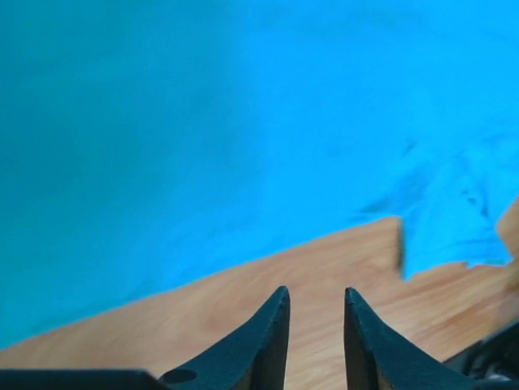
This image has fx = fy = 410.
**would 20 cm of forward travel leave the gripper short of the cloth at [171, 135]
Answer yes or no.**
no

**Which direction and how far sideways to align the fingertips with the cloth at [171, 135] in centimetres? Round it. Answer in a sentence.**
The side offset from the fingertips to the cloth at [171, 135] works out to 6 cm left.

